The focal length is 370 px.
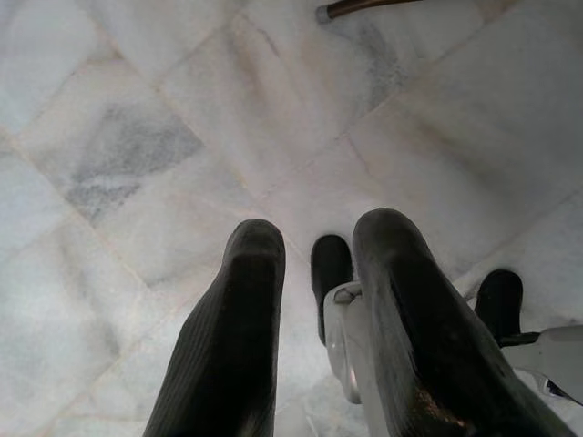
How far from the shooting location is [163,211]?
0.66m

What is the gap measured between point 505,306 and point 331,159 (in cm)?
37.7

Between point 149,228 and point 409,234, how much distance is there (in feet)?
2.09

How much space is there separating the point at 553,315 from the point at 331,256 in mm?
405

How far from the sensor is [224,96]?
0.65 m

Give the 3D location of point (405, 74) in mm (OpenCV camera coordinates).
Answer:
(189, -248, 637)

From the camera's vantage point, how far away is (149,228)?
25.90 inches

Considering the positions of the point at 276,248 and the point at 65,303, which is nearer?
the point at 276,248

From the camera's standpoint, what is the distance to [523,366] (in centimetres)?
44.7

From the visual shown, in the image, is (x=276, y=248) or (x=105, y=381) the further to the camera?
(x=105, y=381)

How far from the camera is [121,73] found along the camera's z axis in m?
0.65

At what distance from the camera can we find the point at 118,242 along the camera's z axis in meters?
0.66

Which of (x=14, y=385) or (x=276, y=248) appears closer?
(x=276, y=248)

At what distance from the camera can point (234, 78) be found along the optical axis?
645 millimetres

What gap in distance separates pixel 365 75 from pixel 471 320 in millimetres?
632

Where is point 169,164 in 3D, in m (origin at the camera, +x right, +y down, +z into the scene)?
(-0.222, -0.095, 0.652)

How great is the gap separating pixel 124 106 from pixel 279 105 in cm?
27.5

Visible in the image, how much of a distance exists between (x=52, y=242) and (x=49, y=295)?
0.10 metres

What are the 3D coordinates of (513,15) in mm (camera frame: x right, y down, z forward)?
(372, -348, 630)

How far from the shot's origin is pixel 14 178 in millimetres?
664

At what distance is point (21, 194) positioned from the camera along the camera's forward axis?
2.180 ft
